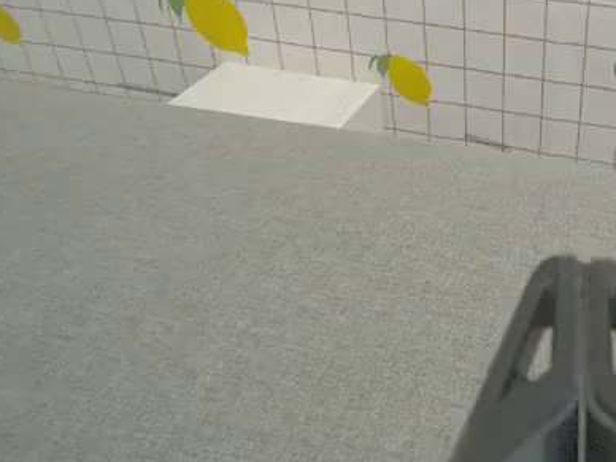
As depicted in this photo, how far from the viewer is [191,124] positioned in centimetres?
48.6

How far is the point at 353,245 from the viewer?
362 millimetres

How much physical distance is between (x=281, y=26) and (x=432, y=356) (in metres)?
0.788

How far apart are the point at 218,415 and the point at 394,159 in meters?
0.189

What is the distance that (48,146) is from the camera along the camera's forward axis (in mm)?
472

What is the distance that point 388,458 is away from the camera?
0.262 metres

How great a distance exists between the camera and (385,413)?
277mm

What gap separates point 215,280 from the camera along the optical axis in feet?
1.149

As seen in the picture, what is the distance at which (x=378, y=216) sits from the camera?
1.245ft

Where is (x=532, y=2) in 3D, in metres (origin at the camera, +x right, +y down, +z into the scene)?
(0.244, -0.257, 0.844)

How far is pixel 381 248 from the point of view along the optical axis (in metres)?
0.358

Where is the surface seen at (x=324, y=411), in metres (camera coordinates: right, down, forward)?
(0.007, 0.062, 0.282)

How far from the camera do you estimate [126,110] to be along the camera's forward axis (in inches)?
20.19

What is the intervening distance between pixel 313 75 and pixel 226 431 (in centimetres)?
80.2

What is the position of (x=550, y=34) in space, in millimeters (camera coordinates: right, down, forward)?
(268, -225, 854)
